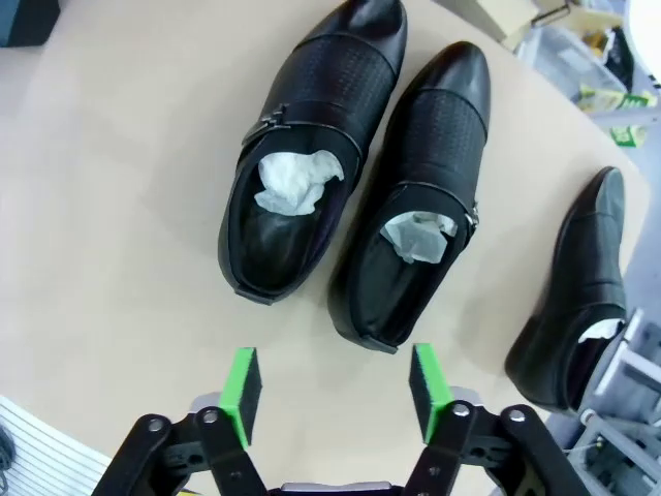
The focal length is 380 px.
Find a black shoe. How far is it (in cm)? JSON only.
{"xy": [428, 167], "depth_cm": 24.6}
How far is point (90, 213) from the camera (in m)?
0.295
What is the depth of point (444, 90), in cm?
27.1
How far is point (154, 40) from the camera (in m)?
0.271
